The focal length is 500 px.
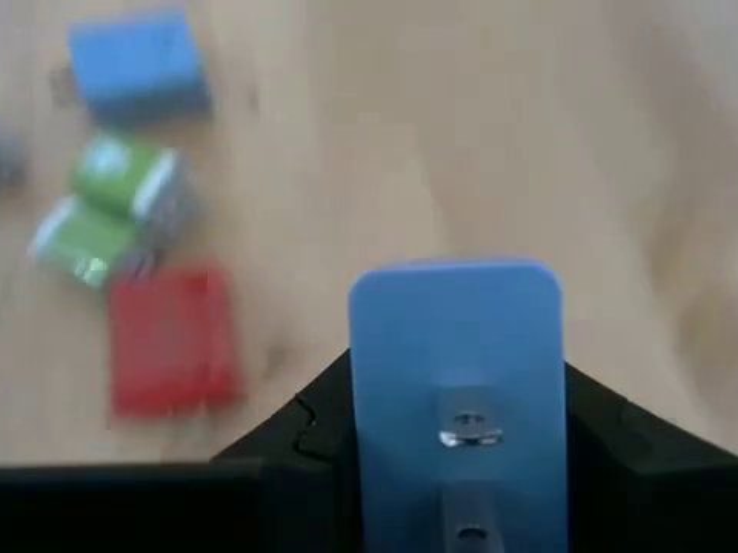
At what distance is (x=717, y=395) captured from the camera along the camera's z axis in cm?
22.1

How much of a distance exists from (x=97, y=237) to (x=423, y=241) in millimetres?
142

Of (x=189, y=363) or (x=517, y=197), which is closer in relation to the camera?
(x=189, y=363)

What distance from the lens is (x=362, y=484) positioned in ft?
0.222

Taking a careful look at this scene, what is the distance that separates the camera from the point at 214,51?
284 millimetres

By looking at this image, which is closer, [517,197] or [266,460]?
[266,460]

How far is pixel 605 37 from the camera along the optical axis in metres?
0.298

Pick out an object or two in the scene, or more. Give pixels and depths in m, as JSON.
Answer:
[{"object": "blue plug block", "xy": [455, 383], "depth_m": 0.065}]

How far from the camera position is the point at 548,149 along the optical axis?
0.877 ft

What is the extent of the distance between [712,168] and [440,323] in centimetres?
28.1

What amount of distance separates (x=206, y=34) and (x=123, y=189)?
126mm

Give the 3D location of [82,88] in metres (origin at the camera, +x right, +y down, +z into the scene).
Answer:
(-0.133, -0.088, 0.240)

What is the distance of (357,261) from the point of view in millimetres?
241

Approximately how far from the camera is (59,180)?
25.3cm

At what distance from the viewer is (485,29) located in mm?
297

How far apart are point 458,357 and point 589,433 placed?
2.1 cm

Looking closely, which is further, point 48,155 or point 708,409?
point 48,155

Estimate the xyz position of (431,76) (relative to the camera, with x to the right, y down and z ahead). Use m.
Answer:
(0.036, -0.115, 0.283)
